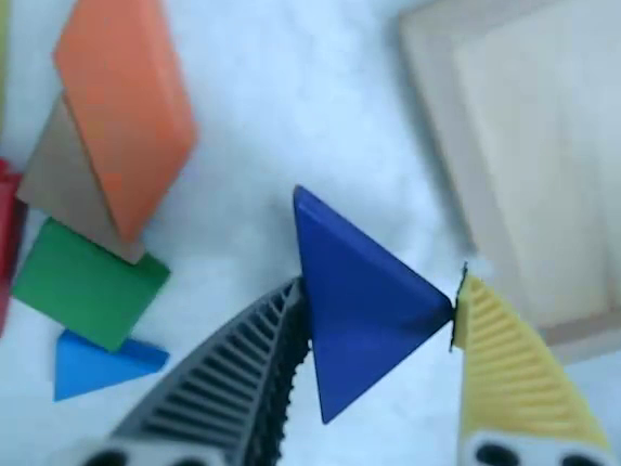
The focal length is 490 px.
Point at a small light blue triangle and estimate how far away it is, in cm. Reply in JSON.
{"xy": [103, 365], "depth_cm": 16.5}
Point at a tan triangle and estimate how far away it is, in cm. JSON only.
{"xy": [65, 186], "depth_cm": 12.9}
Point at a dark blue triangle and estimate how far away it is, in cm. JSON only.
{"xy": [358, 306], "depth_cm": 11.8}
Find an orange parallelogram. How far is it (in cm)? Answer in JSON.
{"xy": [125, 89], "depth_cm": 11.6}
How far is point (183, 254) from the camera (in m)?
0.151
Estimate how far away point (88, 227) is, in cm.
13.5
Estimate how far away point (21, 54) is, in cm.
12.1
